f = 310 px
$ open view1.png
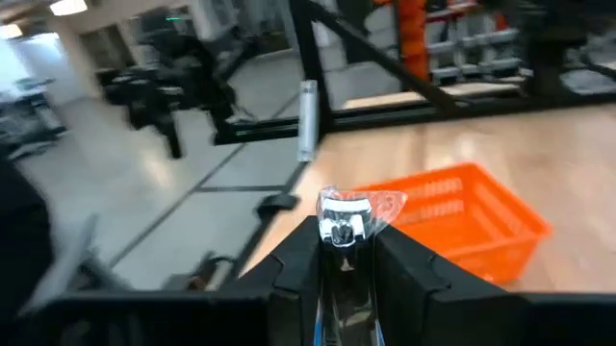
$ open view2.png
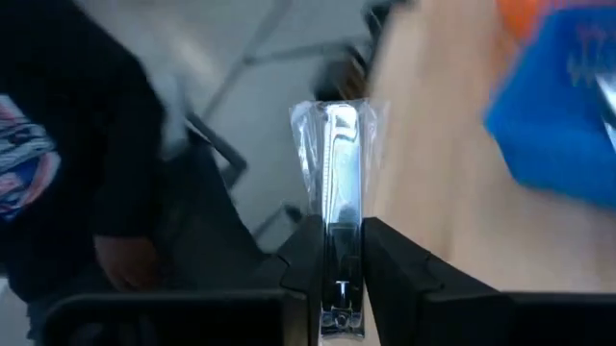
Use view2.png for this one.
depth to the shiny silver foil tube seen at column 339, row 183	0.1 metres
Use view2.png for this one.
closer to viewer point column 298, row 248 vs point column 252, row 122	Point column 298, row 248
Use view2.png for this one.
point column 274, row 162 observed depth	1.6 metres
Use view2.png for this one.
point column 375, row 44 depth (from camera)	0.4 metres
